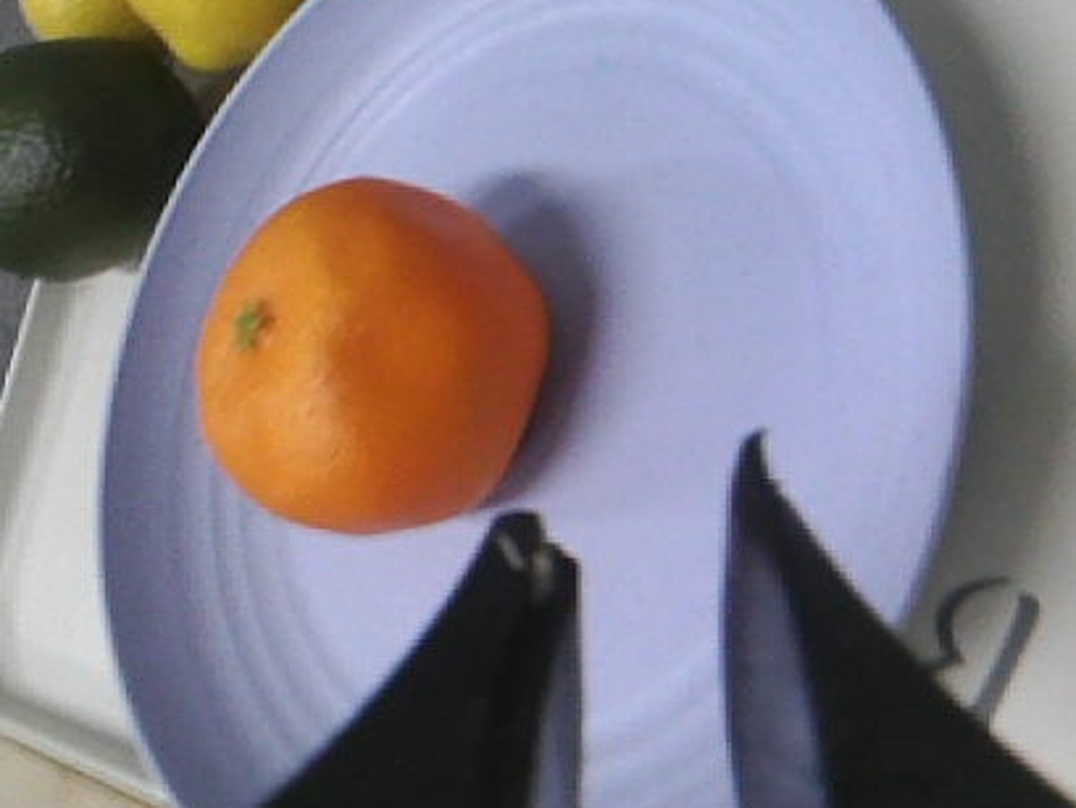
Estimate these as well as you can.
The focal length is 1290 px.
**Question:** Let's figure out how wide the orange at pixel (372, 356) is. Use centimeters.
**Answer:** A grasp on the orange at pixel (372, 356) requires a jaw opening of about 6.4 centimeters.

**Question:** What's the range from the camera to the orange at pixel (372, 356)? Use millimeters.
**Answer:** Relative to the camera, the orange at pixel (372, 356) sits at a depth of 234 millimeters.

